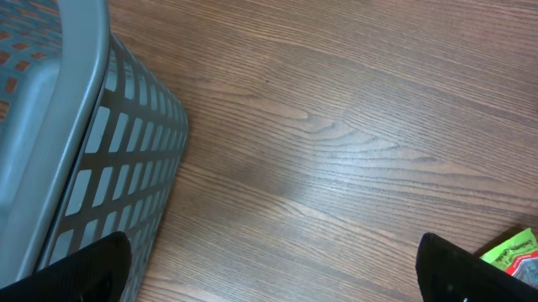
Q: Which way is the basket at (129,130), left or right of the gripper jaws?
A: left
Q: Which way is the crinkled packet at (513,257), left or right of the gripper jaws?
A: right
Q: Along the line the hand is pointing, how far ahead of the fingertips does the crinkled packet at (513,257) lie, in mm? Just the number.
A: 193
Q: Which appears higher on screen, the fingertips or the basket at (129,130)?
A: the basket at (129,130)
